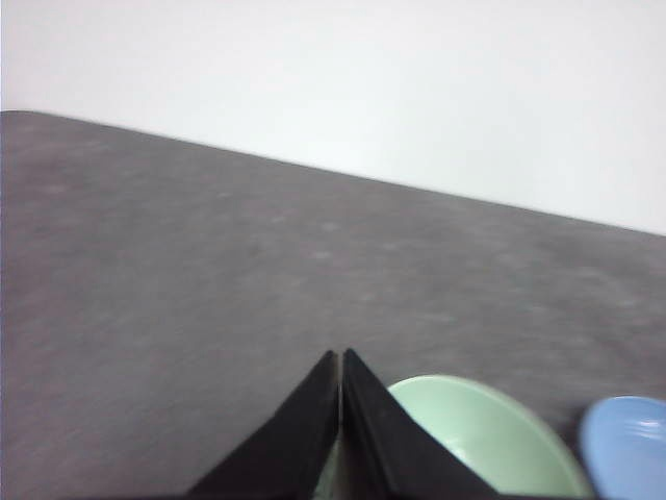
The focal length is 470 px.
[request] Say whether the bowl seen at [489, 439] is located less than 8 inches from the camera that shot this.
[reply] No
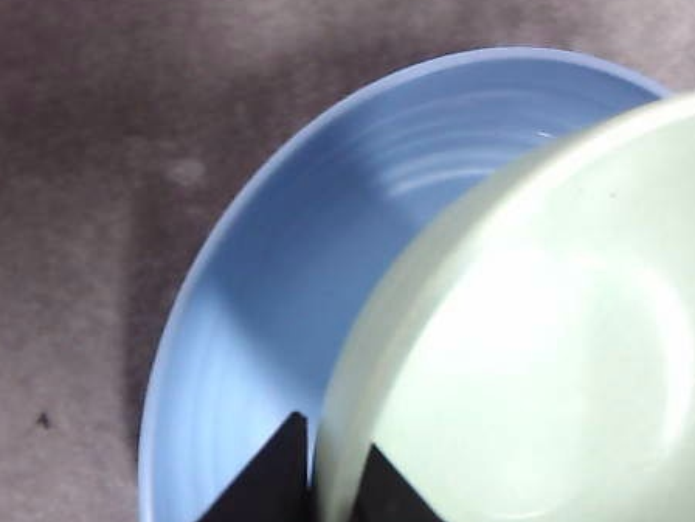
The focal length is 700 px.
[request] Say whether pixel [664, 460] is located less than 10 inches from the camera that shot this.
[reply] Yes
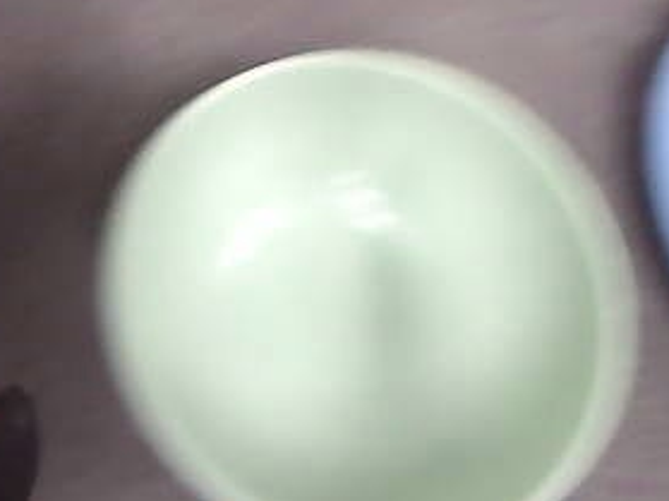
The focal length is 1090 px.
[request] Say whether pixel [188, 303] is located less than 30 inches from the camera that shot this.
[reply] Yes
